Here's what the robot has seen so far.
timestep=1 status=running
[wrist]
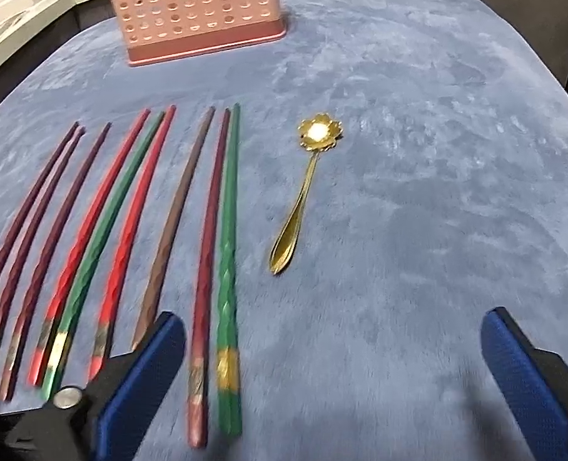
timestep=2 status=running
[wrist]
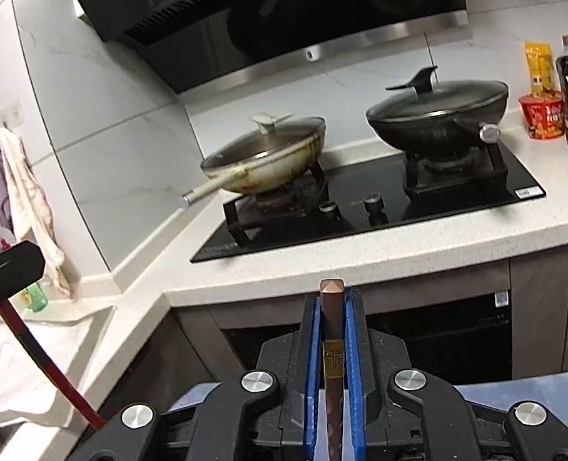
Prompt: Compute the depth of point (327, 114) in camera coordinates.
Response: around 1.122 m

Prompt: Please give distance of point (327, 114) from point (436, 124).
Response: around 0.504 m

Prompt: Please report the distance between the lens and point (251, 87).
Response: around 1.141 m

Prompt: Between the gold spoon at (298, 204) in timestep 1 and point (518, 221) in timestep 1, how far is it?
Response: around 0.129 m

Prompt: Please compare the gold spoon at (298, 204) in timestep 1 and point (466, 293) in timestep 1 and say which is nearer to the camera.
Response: point (466, 293) in timestep 1

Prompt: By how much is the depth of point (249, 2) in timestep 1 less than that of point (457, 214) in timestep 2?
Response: 0.307 m

